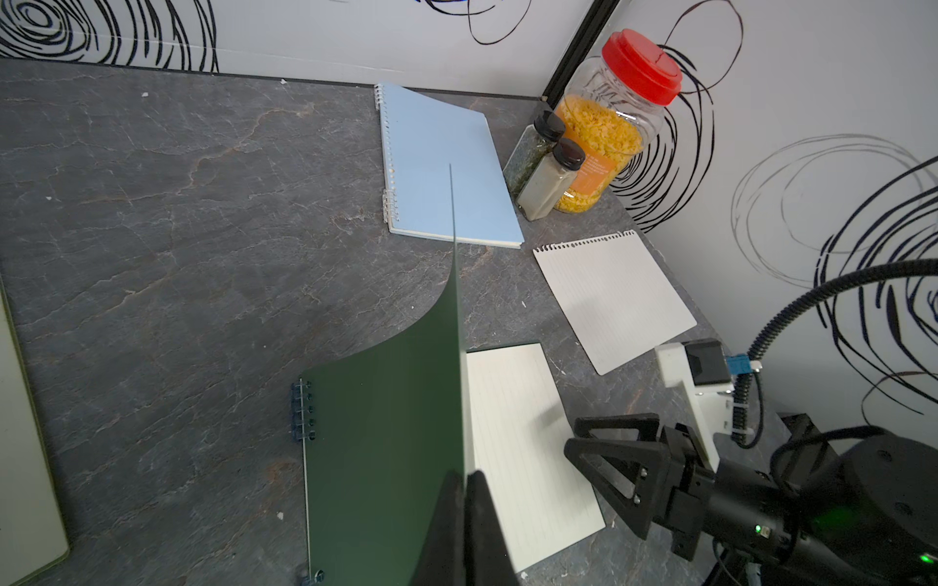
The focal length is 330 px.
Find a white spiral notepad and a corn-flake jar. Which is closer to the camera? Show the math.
White spiral notepad: at (627, 312), depth ≈ 48.3 cm
Corn-flake jar: at (620, 90), depth ≈ 40.6 cm
Depths: 40.6 < 48.3
Closer to the camera: corn-flake jar
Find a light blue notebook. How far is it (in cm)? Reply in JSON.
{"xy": [435, 135], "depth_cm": 49.7}
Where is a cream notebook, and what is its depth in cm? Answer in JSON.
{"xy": [542, 495], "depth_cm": 31.0}
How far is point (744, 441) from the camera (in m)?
0.257
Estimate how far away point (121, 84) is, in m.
0.345
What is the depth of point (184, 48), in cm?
39.8
